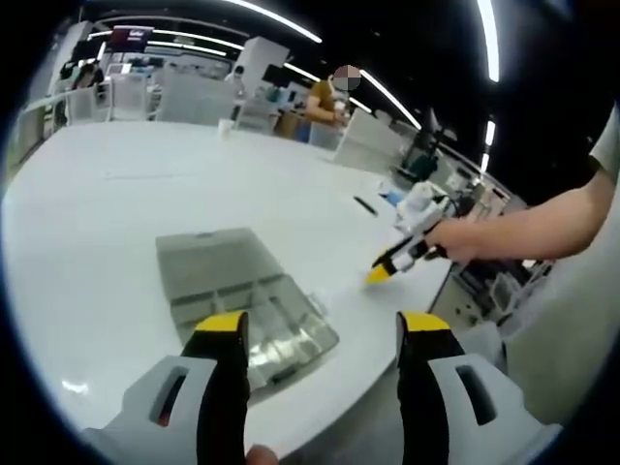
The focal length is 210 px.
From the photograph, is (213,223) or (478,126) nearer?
(213,223)

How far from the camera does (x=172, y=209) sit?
324mm

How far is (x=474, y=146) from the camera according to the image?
3910 millimetres

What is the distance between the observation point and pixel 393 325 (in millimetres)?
329

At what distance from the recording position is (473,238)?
264 mm

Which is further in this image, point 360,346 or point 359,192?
point 359,192

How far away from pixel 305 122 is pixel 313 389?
5.496ft

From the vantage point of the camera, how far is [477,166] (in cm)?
399.0

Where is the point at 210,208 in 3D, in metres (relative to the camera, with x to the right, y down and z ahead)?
(-0.221, -0.036, 0.380)

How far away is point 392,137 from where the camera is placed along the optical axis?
4.645ft

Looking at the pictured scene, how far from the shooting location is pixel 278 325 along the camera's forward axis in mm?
203

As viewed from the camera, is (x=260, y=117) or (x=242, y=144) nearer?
(x=242, y=144)

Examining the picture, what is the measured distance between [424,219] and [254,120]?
2.976 m

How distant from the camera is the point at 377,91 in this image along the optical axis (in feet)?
14.376

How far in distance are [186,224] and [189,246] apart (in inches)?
3.07

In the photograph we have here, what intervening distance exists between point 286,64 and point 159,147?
5012mm

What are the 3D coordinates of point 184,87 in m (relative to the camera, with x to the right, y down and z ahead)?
(-0.735, -0.759, 0.754)

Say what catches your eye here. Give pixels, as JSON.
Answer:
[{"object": "broad white table", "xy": [117, 194]}, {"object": "clear plastic compartmented fixture box", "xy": [247, 295]}]
